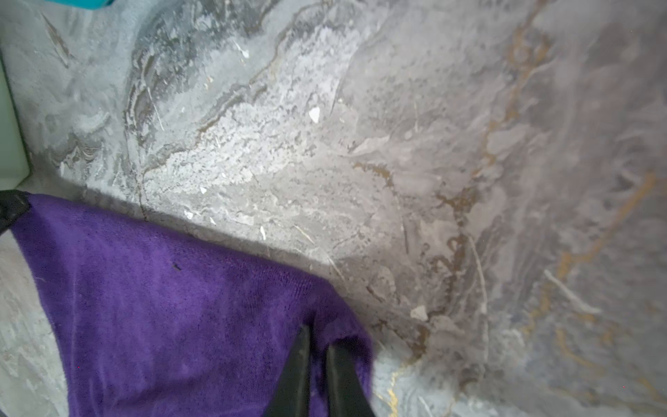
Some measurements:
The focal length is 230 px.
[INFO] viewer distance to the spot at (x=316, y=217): 10.5 cm
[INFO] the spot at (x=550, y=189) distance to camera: 7.1 cm
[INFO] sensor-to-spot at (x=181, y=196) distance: 14.1 cm
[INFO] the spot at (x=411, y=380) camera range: 9.5 cm
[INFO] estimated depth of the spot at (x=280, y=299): 11.0 cm
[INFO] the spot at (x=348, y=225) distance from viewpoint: 9.9 cm
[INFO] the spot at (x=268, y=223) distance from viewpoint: 11.6 cm
